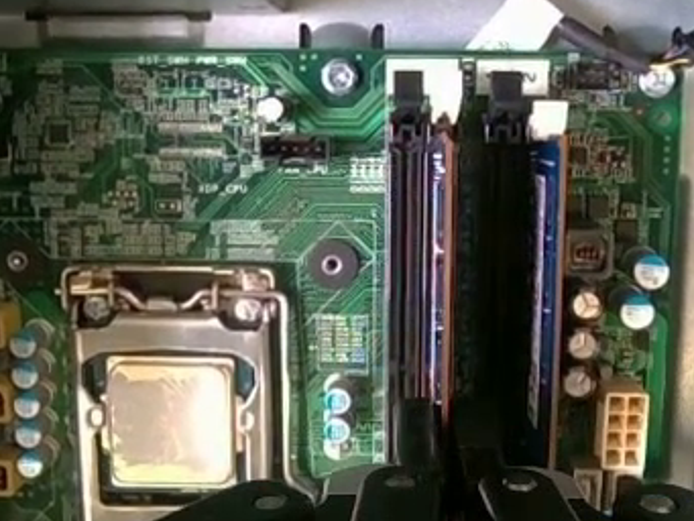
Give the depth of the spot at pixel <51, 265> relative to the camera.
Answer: 19.4 centimeters.
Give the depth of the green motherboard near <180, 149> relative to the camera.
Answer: 18.7 centimeters.
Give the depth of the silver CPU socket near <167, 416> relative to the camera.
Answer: 19.4 centimeters.
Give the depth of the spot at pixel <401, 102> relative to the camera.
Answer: 16.3 centimeters.
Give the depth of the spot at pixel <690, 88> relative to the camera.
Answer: 18.4 centimeters.
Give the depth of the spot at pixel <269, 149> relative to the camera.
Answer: 18.4 centimeters.
